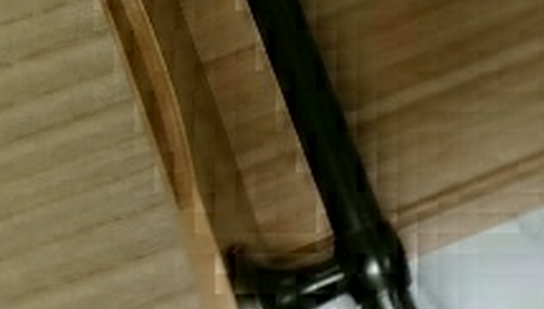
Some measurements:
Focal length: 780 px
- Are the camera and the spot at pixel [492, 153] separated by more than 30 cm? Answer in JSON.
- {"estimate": true}
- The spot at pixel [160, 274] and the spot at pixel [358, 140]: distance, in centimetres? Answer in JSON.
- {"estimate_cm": 11.8}
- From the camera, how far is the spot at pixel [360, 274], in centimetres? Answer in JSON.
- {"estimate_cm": 31.5}
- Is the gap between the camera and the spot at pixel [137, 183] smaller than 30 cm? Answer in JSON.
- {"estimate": false}
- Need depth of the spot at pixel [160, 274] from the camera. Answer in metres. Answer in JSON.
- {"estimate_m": 0.400}
